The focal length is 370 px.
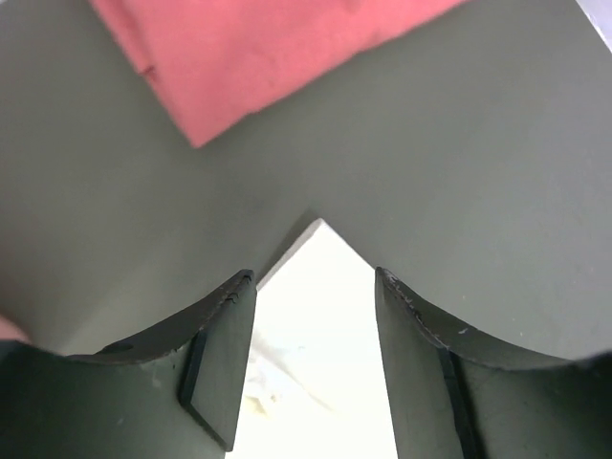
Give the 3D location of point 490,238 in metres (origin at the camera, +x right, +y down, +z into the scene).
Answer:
(0.137, 0.006, 0.285)

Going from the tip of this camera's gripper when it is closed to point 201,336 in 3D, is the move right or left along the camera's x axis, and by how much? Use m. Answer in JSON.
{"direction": "left", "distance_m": 0.025}

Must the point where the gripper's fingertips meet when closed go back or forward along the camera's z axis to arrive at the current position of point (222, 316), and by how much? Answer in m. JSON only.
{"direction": "back", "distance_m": 0.052}

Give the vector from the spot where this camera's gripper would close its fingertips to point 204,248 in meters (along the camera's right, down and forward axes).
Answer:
(-0.062, -0.009, 0.066)

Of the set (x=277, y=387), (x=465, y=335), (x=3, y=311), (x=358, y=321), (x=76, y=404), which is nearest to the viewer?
(x=76, y=404)

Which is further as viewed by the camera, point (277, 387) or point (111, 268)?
point (277, 387)

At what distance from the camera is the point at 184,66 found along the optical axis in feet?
0.618

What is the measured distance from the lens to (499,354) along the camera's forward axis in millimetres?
66

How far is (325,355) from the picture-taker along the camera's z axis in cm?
23.7

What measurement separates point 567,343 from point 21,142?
0.406 metres

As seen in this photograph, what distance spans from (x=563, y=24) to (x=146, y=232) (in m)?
0.370

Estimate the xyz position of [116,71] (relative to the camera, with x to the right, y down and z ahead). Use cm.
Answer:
(-10.6, -8.6, 20.1)

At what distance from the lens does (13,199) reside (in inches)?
7.27

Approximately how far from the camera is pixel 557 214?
30.9cm

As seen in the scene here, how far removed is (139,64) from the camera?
0.629ft

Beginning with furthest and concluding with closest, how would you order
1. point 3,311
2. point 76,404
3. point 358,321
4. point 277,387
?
point 358,321 → point 277,387 → point 3,311 → point 76,404

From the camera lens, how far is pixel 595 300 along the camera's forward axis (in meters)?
0.322

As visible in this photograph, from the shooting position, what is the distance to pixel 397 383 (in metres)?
0.105

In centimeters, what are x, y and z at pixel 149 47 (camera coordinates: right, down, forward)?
(-7.9, -9.0, 18.2)

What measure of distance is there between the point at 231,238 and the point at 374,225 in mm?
95

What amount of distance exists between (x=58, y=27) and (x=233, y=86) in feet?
0.311

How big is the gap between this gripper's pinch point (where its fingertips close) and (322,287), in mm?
90

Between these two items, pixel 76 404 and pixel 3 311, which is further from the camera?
pixel 3 311

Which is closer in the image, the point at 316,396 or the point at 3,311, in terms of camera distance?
the point at 3,311

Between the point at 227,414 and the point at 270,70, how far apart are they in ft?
0.560

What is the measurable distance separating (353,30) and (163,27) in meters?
0.103

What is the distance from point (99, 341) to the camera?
197 millimetres
